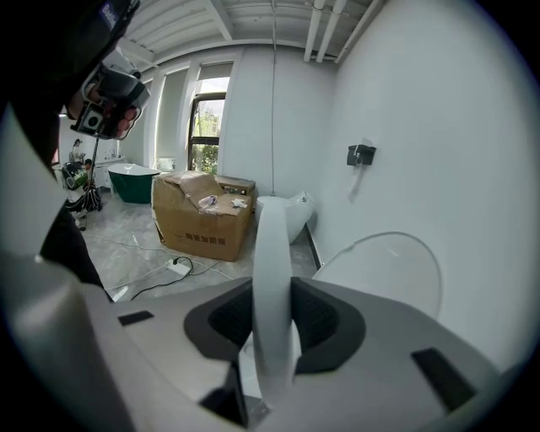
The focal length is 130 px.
- range delta the point at (326,137) minus the point at (182,260): 23 inches
- the point at (335,259) camera distance: 14 inches
- camera range gap the point at (212,136) over the point at (202,232): 38 inches
- the point at (358,219) depth: 28 inches
- the point at (270,113) distance from lens: 60 inches
- the point at (202,232) → the point at (335,259) length: 38 inches
